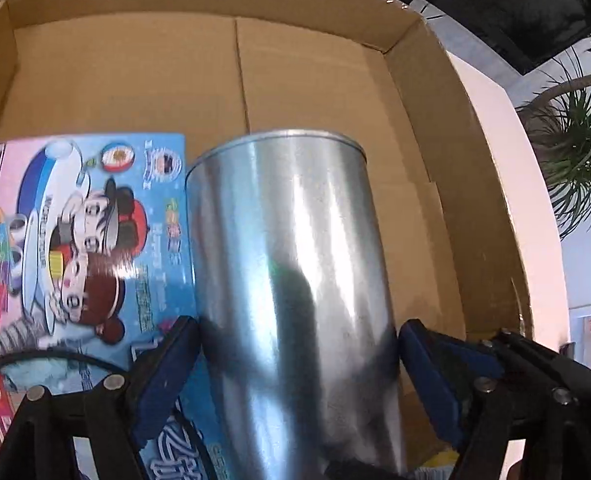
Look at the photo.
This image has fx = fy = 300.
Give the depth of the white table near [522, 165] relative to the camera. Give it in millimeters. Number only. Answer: 493
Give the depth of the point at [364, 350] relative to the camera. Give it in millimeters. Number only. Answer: 91
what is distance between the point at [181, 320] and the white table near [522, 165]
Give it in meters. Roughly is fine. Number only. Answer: 0.68
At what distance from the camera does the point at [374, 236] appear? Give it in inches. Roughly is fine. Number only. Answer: 4
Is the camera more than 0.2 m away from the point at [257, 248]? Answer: No.
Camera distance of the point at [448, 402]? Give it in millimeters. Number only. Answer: 66
